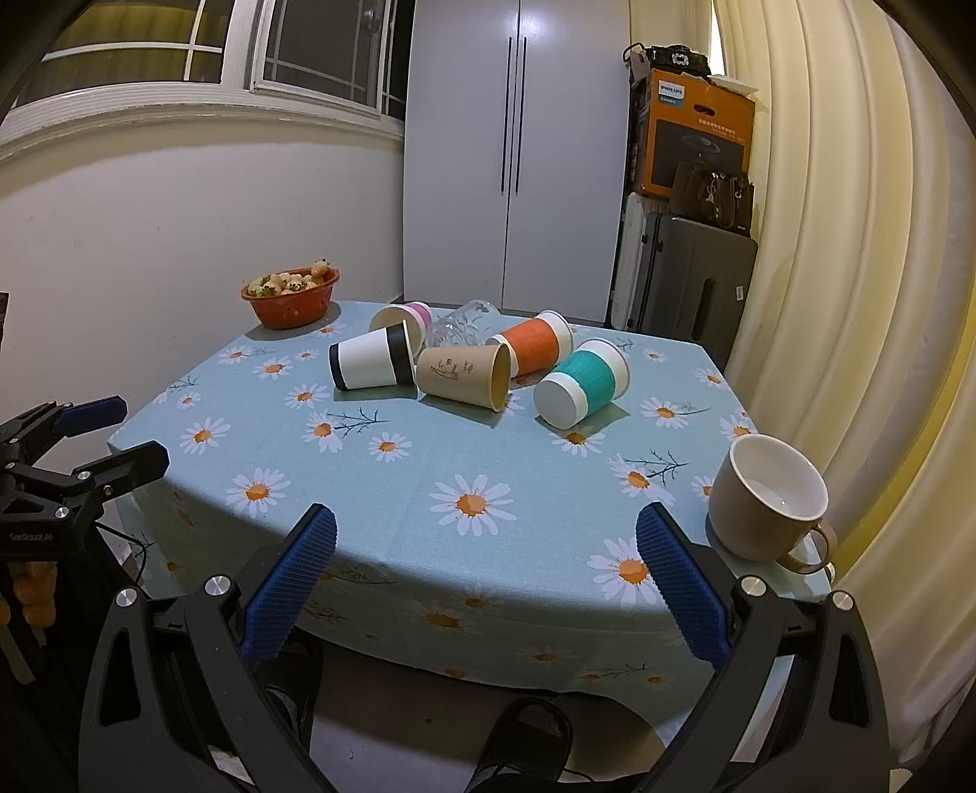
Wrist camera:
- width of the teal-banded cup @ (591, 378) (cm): 5.8
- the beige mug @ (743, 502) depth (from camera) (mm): 210
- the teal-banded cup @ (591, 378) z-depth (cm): 35.5
